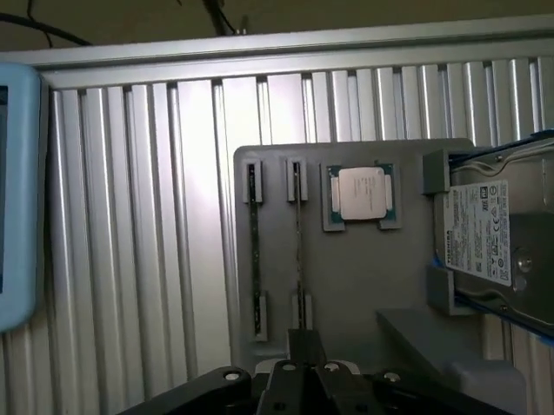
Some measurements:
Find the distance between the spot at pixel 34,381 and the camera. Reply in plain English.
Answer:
The range from the camera to the spot at pixel 34,381 is 0.294 metres.
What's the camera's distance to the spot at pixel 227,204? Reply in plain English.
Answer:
The spot at pixel 227,204 has a depth from the camera of 0.300 metres.
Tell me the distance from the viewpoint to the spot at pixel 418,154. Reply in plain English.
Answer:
The distance between the camera and the spot at pixel 418,154 comes out to 0.293 metres.
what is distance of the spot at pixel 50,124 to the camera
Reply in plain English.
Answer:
In this image, the depth of the spot at pixel 50,124 is roughly 0.297 metres.
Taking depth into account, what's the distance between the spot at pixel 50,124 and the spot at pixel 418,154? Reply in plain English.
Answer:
A straight line from the spot at pixel 50,124 to the spot at pixel 418,154 would be 0.321 metres long.
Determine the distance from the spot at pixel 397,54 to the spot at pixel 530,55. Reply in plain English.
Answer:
Measured in 3D, the distance from the spot at pixel 397,54 to the spot at pixel 530,55 is 0.117 metres.
